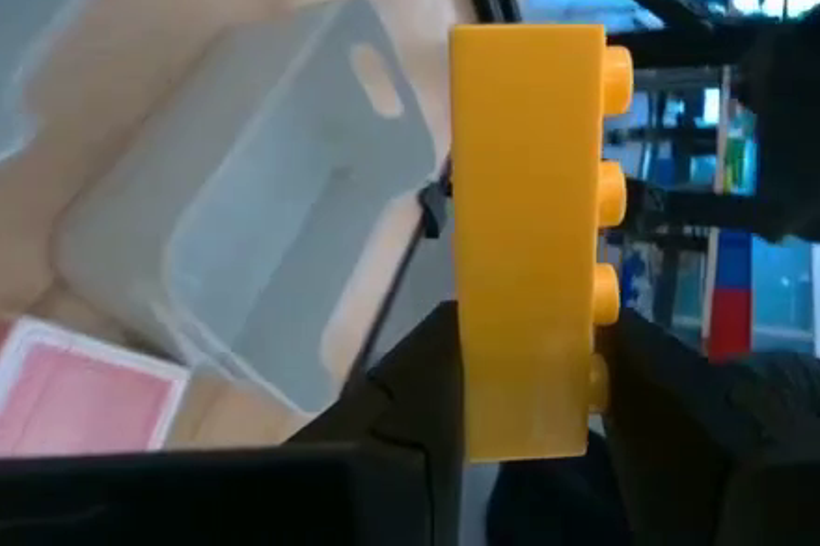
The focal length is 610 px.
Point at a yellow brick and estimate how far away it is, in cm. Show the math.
Pixel: (526, 211)
Endpoints: (540, 25), (546, 458)
Size in the image = sqrt((546 - 540)^2 + (458 - 25)^2) = 433 px
True size ≈ 6.3 cm
Depth = focal length * true size / size in the image = 610 * 6.3 / 433 = 8.9 cm
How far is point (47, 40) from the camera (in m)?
0.194
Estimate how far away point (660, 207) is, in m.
0.787
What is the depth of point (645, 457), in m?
0.078
